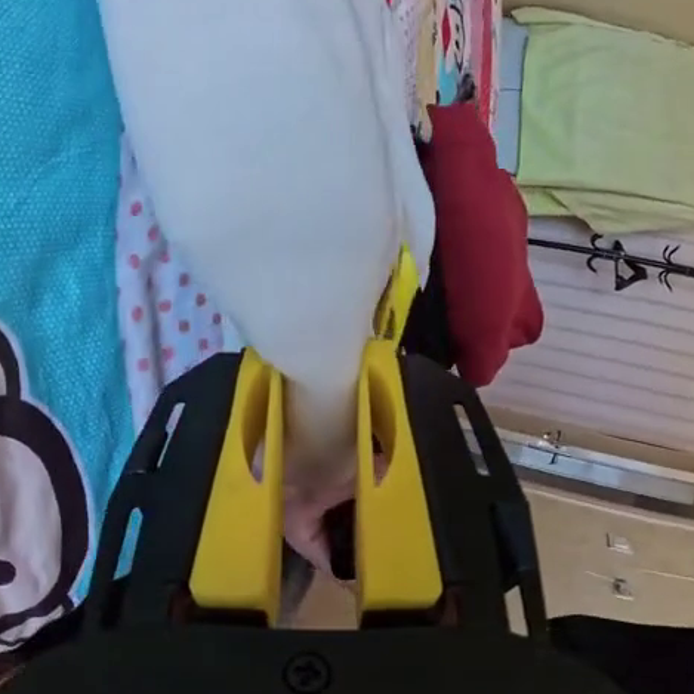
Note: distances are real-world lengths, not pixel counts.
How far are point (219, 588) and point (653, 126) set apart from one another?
7.775ft

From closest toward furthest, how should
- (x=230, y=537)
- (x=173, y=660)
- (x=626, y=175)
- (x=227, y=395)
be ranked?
(x=173, y=660) → (x=230, y=537) → (x=227, y=395) → (x=626, y=175)

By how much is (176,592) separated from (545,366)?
260.1cm

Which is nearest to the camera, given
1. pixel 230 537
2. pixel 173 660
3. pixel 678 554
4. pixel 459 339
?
pixel 173 660

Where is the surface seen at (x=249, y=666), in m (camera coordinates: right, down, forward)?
(-0.013, 0.043, 0.046)

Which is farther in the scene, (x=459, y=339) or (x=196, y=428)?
(x=459, y=339)

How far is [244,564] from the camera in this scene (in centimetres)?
6.5

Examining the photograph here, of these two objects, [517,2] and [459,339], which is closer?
[459,339]

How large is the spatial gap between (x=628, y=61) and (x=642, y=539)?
2124mm

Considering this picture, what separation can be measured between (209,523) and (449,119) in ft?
1.635

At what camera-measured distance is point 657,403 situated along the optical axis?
82.22 inches

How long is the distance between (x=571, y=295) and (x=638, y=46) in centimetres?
139.7

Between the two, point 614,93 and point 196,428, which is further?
point 614,93

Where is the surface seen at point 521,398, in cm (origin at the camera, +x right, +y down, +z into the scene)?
(108.1, 31.7, 245.0)

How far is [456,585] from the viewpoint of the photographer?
0.207 ft

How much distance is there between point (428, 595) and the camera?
0.203 ft

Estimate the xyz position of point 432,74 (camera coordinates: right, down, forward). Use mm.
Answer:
(136, -418, 558)

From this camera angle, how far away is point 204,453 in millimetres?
83

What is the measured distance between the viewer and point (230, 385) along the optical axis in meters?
0.100

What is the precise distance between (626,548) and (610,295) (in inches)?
55.07

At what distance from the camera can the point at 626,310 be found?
6.774 ft

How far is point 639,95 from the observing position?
4.921 ft

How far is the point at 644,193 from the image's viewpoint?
164.8cm
